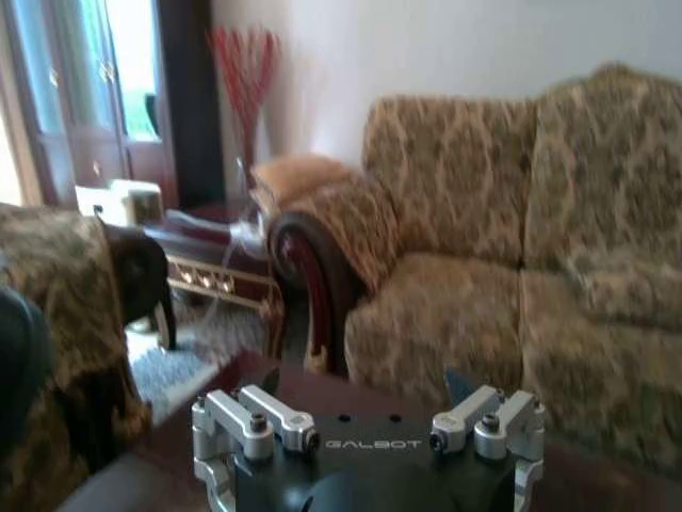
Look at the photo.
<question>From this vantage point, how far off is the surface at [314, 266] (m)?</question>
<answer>1.18</answer>
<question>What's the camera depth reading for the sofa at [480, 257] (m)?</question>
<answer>1.48</answer>
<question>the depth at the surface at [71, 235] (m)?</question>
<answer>0.93</answer>
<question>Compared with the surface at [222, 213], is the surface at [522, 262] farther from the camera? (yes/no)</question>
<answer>No.</answer>
